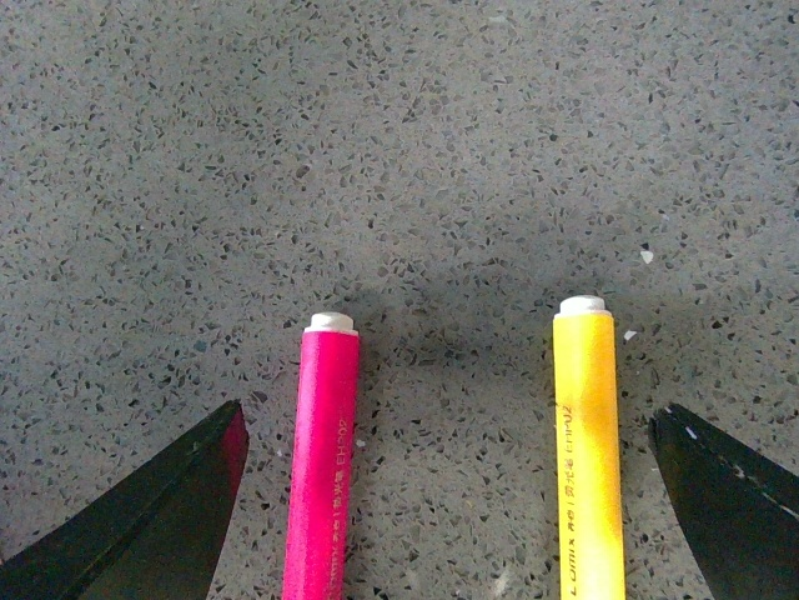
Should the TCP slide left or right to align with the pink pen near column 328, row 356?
left
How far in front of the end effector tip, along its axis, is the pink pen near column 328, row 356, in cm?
about 2.7 centimetres
